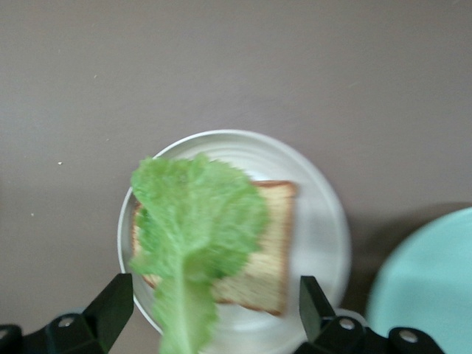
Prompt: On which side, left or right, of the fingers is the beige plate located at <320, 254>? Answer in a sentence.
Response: With the gripper as reference, the beige plate located at <320, 254> sits to the right.

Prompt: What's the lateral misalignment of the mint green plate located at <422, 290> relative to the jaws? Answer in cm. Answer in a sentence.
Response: The left/right displacement of the mint green plate located at <422, 290> relative to the tool tip is 16.3 centimeters right.

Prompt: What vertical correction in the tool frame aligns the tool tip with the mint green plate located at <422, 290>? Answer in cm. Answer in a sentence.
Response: In the wrist view, the vertical jog that puts the tool tip in line with the mint green plate located at <422, 290> is 4.1 centimeters down.

